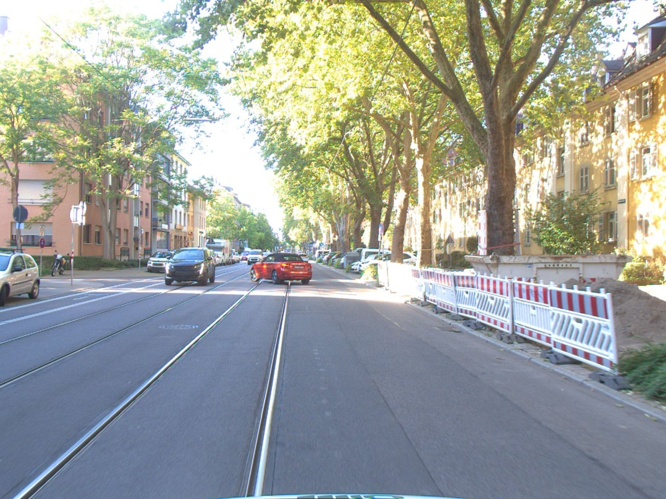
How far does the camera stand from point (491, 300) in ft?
45.1

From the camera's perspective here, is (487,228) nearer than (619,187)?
Yes

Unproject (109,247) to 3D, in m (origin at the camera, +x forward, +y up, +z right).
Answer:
(47.41, 0.16, -15.91)

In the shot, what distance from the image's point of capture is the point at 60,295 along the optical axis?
74.7 ft

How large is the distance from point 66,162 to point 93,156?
2277mm

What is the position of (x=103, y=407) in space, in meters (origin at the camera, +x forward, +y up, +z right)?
(6.43, -1.45, -2.22)

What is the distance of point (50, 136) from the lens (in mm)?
38057

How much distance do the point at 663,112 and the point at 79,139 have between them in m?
33.1

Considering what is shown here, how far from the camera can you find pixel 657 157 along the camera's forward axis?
32.8m

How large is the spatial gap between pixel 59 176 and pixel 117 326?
38.0m

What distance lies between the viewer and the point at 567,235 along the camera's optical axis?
36.3 meters

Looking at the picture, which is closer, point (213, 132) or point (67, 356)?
point (67, 356)

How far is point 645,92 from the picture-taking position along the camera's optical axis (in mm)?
34779

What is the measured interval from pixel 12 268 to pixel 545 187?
128 feet

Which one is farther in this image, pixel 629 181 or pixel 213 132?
pixel 213 132

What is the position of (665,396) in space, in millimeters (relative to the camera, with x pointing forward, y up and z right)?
(7613, -1561, 3713)

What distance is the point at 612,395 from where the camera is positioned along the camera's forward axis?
26.2ft

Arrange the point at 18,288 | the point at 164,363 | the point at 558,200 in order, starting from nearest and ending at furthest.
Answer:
the point at 164,363 → the point at 18,288 → the point at 558,200

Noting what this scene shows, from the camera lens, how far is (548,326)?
1102 centimetres

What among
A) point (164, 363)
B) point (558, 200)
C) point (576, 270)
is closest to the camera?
point (164, 363)

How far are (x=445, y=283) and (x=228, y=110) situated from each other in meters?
36.8

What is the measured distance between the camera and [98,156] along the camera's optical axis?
46391 millimetres

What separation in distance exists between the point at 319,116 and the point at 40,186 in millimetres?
27338
